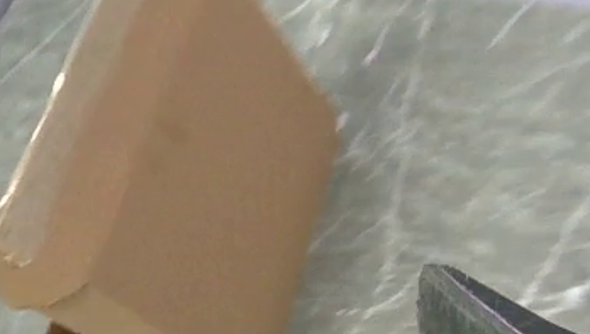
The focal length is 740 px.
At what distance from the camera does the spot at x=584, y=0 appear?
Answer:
Roughly 69.2 centimetres.
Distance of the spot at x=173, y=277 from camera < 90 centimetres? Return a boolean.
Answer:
true
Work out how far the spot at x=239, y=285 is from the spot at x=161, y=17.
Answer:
I'd say 19.8 centimetres.
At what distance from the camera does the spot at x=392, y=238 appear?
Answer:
The camera is 62.5 centimetres from the spot at x=392, y=238.
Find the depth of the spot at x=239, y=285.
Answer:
Roughly 53.1 centimetres.
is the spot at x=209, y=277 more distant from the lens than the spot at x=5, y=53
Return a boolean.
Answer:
false
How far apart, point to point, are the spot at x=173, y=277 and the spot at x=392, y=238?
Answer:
Around 22.7 centimetres.
